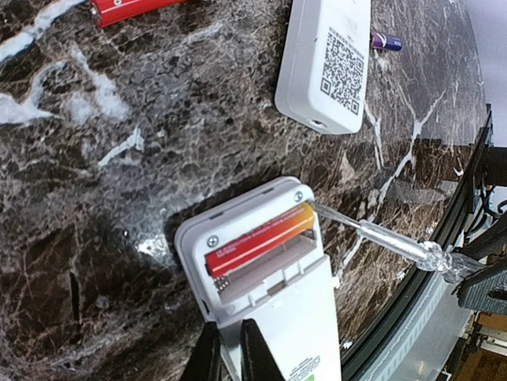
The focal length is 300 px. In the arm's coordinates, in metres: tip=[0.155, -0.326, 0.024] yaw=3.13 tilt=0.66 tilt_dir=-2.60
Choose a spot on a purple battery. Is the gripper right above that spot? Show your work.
Purple battery: at (381, 40)
Going straight down, the gripper lands at: (231, 332)
Offset right in the image ≈ 0.109 m
Offset up in the image ≈ 0.125 m
Image right, in the arm's axes = (cos(yaw), sin(yaw)) = (cos(3.13), sin(3.13)) = (-1.000, 0.012)
Image up, in the arm's axes = (-sin(yaw), cos(yaw)) = (-0.012, -1.000)
Move = offset right × image right + offset up × image up = 0.109 × (-1.000, 0.012) + 0.125 × (-0.012, -1.000) = (-0.111, -0.124) m
Goal = tip + move = (0.155, -0.326) + (-0.111, -0.124) = (0.044, -0.450) m
Distance to move = √((-0.111)² + (-0.124)²) = 0.166 m
Lined up (within 0.02 m)? 0.166 ≥ 0.02, so no
